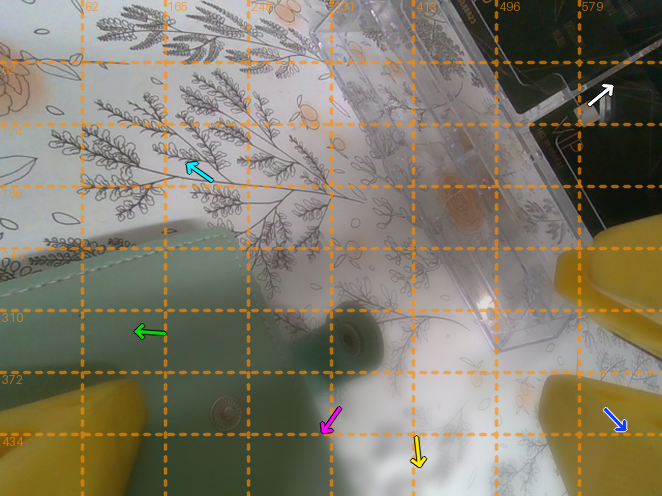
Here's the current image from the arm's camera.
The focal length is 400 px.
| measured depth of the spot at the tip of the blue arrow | 7 centimeters. |
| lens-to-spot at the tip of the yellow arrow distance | 16 centimeters. |
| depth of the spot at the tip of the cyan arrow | 15 centimeters. |
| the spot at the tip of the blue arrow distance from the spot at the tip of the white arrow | 19 centimeters. |
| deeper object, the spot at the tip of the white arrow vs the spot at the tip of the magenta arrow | The spot at the tip of the white arrow. |
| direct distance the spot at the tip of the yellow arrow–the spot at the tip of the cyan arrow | 15 centimeters. |
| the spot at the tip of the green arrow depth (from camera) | 10 centimeters. |
